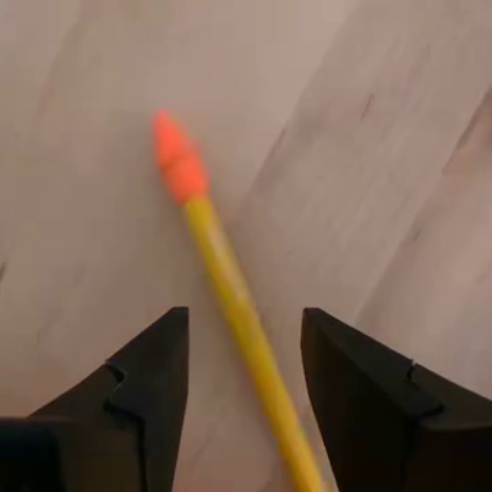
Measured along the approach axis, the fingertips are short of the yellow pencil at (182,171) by 1.0in.
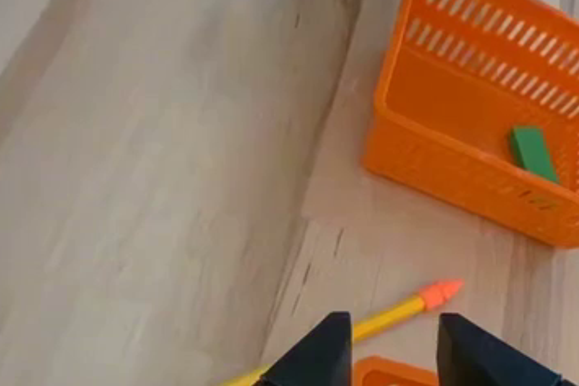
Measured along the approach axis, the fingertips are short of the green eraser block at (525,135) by 8.3in.
